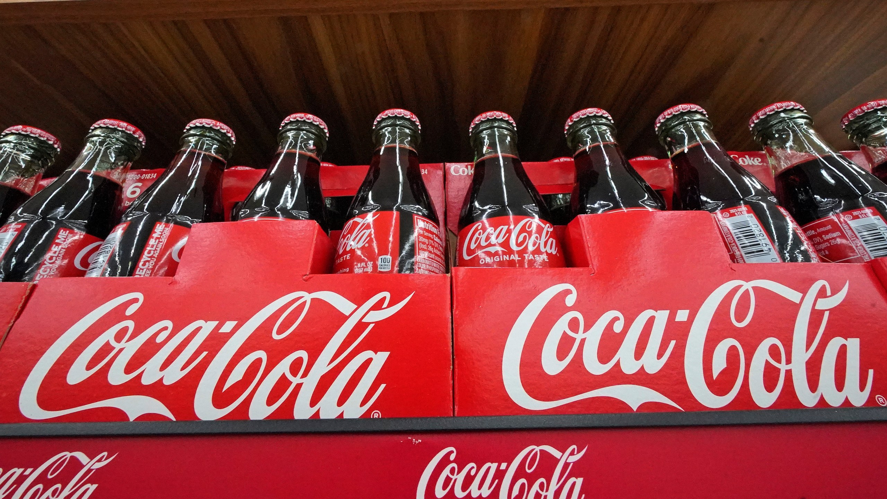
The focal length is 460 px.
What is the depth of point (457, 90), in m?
0.32
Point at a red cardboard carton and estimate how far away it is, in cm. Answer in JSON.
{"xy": [328, 184], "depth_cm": 30.6}
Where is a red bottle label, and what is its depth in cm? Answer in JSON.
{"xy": [510, 243], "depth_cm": 21.9}
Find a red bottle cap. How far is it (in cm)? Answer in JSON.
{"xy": [773, 110], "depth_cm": 29.3}
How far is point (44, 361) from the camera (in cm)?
16.7
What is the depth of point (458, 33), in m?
0.28
